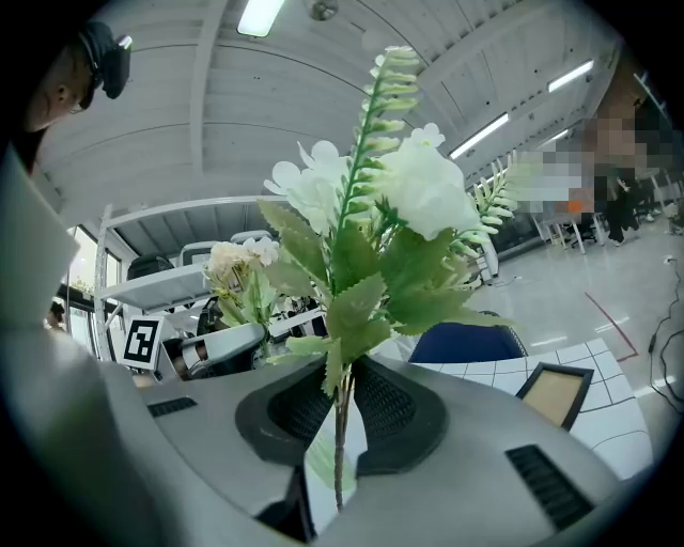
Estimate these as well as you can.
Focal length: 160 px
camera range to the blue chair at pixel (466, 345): 42 centimetres
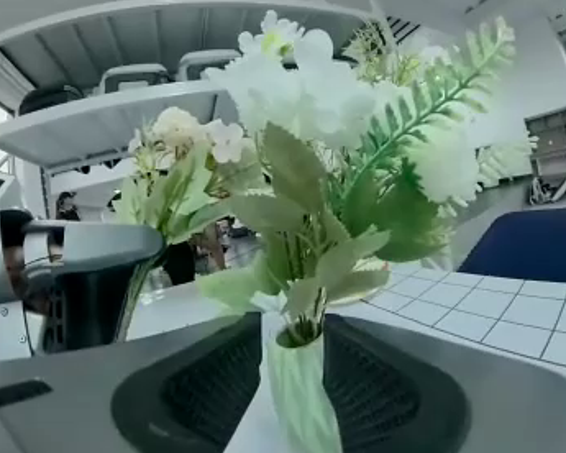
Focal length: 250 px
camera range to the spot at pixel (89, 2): 109 centimetres
